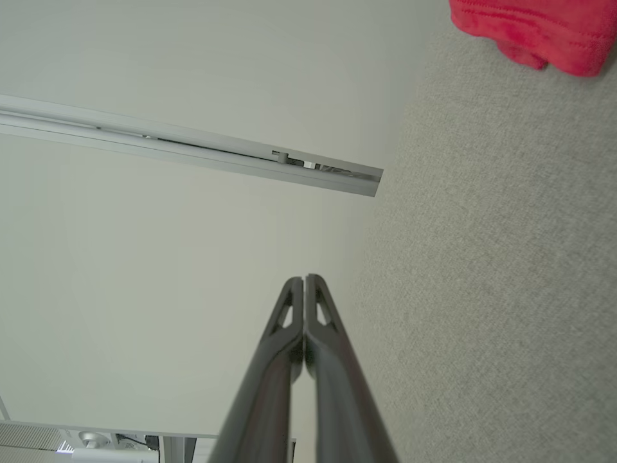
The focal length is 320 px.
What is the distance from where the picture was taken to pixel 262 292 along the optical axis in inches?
28.99

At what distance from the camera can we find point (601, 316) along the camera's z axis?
0.425ft

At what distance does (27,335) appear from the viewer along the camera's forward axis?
0.736 metres

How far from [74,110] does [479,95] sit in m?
0.600

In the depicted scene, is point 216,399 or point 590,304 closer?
point 590,304

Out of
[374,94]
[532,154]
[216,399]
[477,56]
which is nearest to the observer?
[532,154]

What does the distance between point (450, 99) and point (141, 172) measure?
1.725 feet

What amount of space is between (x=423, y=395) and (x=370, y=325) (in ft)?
0.383

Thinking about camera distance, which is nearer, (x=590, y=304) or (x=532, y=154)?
(x=590, y=304)

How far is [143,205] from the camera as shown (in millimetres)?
604

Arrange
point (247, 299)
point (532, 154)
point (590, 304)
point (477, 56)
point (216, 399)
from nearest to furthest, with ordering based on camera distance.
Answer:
point (590, 304) < point (532, 154) < point (477, 56) < point (247, 299) < point (216, 399)

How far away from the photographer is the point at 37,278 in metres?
0.661

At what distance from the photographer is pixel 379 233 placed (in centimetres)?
37.2

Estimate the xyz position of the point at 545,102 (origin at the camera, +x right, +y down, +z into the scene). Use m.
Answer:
(0.133, -0.072, 0.175)

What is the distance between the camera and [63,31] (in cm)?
46.2

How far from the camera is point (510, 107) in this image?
0.203 m

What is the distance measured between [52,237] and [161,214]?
23.8 cm

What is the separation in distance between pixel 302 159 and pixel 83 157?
15.74 inches

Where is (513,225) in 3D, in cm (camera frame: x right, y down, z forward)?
(11.8, -0.3, 18.2)

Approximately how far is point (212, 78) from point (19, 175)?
408 millimetres

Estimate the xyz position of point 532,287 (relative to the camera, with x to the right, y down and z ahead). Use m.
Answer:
(0.116, 0.029, 0.163)

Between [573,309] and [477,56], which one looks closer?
[573,309]

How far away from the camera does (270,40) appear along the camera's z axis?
0.505m
